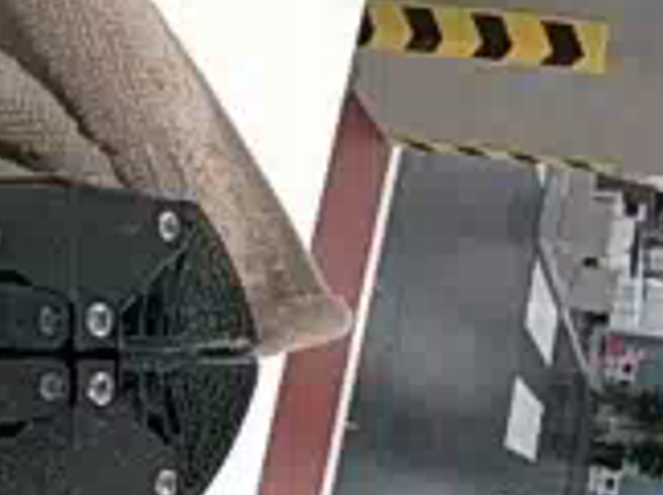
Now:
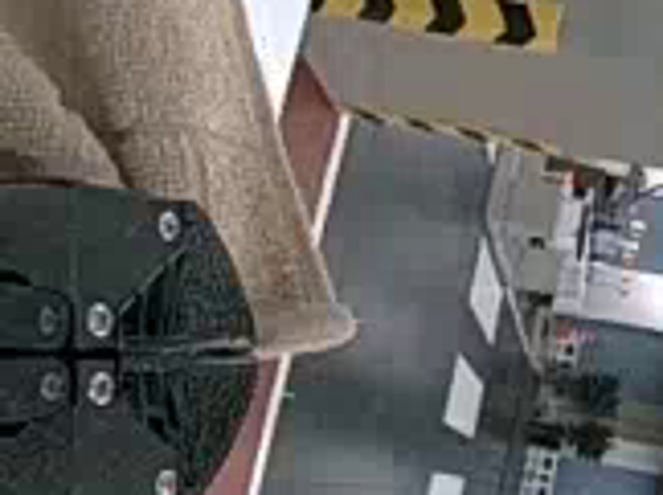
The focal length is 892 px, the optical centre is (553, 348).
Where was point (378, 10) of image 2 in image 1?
[425, 40]
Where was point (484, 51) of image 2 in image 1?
[532, 74]
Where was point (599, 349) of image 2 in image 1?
[657, 366]
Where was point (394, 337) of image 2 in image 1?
[451, 361]
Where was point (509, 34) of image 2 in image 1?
[556, 56]
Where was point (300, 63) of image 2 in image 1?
[350, 98]
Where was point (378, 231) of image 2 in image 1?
[433, 258]
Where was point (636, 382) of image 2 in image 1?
out of view
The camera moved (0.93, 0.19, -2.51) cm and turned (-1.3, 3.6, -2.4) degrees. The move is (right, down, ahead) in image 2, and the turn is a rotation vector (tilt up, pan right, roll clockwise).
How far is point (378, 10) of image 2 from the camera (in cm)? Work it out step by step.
Match in image 1: (425, 40)
Lens distortion: small
Corrected for the turn = (425, 40) rotated by (1.3, -3.6, 2.4) degrees = (380, 7)
Disparity in y = 7 - 10 = -3 px, too small to triangulate
Estimated depth ≈ 233.2 cm
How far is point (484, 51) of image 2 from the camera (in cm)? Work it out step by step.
Match in image 1: (532, 74)
Lens distortion: small
Corrected for the turn = (532, 74) rotated by (1.3, -3.6, 2.4) degrees = (487, 49)
Disparity in x = 487 - 484 = 3 px, too small to triangulate
Estimated depth ≈ 242.1 cm
